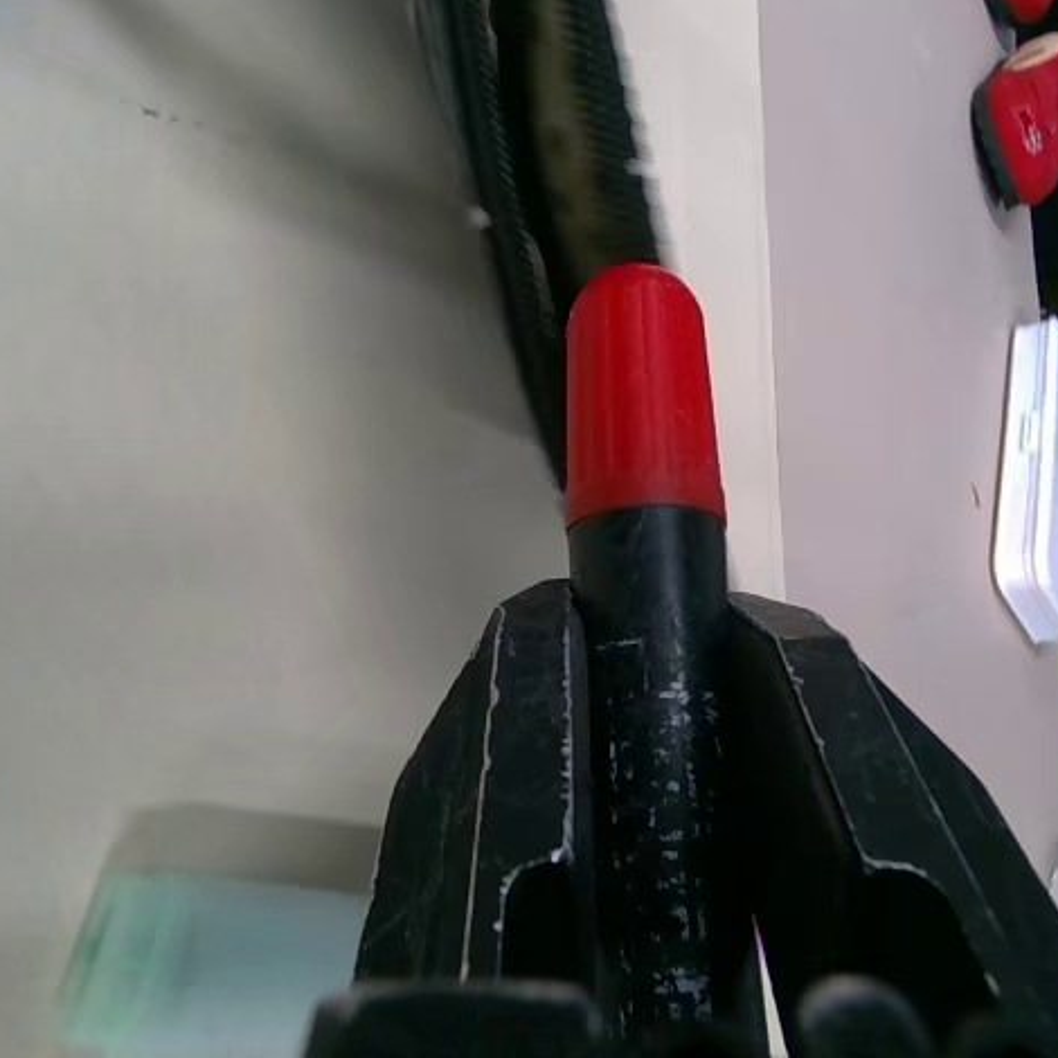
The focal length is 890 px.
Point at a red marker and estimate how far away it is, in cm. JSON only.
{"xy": [647, 395], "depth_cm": 9.5}
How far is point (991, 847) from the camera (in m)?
0.060
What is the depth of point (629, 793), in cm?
7.6
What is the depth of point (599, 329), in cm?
10.0
